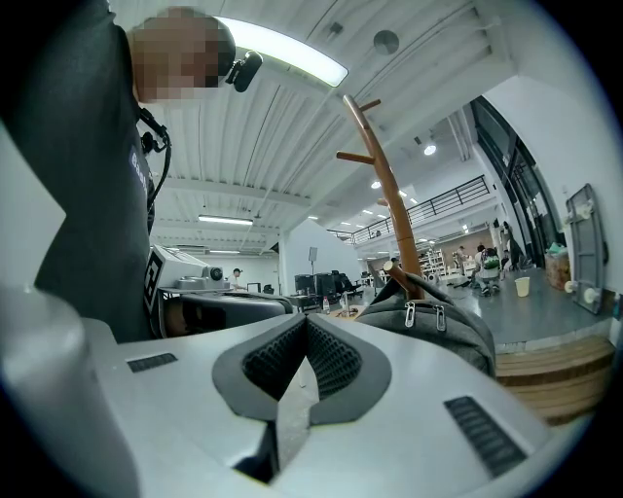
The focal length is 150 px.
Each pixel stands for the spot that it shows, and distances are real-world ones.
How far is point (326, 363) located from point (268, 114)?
6.502 ft

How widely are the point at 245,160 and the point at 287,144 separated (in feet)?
2.209

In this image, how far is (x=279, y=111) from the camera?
1250mm

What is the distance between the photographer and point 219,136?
138.8 centimetres

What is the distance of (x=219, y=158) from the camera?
1710 mm

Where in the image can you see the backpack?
[439, 327]

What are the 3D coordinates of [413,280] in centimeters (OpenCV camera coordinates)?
(16.4, 5.7, 20.8)

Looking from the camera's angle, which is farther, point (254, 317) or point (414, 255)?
point (414, 255)

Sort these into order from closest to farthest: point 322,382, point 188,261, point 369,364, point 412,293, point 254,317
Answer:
point 369,364 → point 322,382 → point 254,317 → point 188,261 → point 412,293

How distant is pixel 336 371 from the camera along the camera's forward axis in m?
0.069

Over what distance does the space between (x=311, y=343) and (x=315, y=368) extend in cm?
1.8

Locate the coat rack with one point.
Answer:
(389, 199)

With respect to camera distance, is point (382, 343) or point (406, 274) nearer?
point (382, 343)

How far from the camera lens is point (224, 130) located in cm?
133.1

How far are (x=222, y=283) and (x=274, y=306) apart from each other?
0.115 metres

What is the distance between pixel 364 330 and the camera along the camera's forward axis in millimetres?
79

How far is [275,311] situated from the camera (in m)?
0.114

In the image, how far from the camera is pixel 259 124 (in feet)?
4.461

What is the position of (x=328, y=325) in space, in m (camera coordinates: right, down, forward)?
(0.011, 0.050, 0.086)
